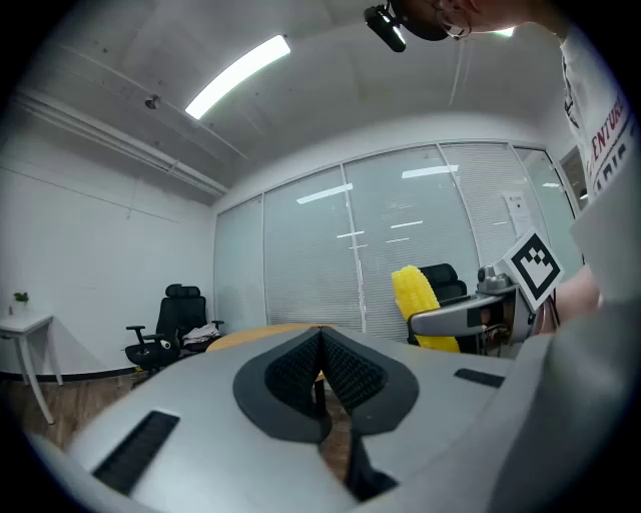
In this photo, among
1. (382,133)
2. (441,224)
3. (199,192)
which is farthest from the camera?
(199,192)

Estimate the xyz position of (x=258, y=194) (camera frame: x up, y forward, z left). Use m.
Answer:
(0.828, 1.954, 0.852)

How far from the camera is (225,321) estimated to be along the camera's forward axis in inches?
76.45

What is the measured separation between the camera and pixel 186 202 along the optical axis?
197.1 centimetres

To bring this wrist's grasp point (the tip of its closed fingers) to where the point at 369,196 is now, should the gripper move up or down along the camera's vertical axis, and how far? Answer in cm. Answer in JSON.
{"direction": "up", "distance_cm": 61.2}

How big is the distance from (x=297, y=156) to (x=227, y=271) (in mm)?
1895

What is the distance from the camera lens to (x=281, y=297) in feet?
5.252

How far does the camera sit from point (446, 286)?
914mm

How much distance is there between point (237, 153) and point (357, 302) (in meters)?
3.146

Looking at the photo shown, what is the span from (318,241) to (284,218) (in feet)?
1.768

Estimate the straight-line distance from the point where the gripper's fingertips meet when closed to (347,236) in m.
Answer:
1.347

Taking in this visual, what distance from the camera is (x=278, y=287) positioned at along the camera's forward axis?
1.631 m

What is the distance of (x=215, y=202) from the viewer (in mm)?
2414

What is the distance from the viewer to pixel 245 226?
198.4 cm

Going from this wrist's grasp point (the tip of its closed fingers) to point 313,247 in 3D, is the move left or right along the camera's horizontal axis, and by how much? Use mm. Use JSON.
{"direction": "left", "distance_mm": 68}

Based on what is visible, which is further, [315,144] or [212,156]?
[212,156]

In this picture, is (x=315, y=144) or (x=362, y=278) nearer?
(x=362, y=278)

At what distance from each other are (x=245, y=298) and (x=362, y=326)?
1457mm

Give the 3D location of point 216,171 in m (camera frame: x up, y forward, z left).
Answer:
(1.573, 2.352, 1.967)

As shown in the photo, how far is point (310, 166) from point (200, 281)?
7.819 ft

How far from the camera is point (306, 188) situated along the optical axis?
1.674 meters

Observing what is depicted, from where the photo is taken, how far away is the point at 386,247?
1.265m

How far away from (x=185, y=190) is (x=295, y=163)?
1971mm

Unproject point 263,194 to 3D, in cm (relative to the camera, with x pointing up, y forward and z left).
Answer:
(80.8, 191.8, 76.2)

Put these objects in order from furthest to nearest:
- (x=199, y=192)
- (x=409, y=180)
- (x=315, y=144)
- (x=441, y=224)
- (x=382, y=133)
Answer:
(x=199, y=192)
(x=315, y=144)
(x=382, y=133)
(x=409, y=180)
(x=441, y=224)

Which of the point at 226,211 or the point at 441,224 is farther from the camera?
the point at 226,211

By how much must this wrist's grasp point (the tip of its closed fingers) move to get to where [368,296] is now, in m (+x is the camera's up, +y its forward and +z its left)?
(-0.317, 1.155, -0.415)
